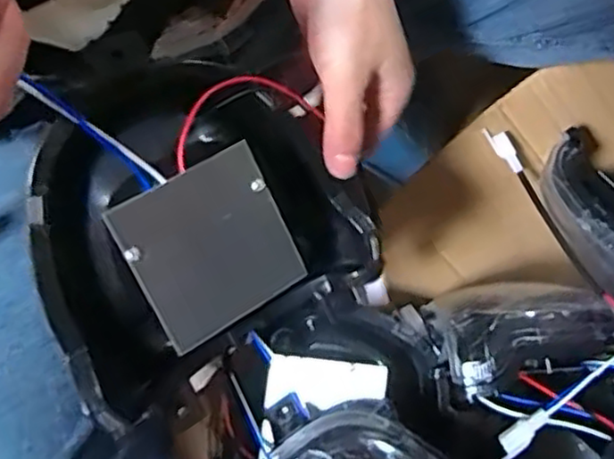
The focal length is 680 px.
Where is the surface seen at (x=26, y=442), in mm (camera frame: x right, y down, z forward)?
(-115, 86, 337)

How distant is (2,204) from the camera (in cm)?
37.4

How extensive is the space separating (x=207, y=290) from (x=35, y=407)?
96 mm

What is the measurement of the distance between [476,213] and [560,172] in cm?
8.3

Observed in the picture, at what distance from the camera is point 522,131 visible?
0.465m

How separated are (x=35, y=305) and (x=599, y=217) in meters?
0.307

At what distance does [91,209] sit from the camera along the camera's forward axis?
303mm

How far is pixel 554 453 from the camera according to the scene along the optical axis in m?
0.487

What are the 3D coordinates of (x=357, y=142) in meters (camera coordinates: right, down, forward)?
(0.025, -0.042, 0.317)

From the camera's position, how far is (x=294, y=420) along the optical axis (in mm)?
439

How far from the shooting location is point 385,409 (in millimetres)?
422

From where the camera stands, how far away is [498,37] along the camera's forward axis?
1.273 ft

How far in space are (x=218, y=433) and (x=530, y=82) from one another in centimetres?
31.0

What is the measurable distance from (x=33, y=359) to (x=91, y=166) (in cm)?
10.2

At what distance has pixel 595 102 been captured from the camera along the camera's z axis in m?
0.446

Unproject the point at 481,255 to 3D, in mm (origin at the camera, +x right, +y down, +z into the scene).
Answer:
(132, 18, 498)

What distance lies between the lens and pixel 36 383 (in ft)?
1.135
